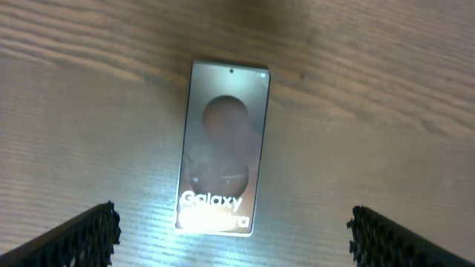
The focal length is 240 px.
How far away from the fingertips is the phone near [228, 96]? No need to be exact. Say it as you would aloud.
six inches
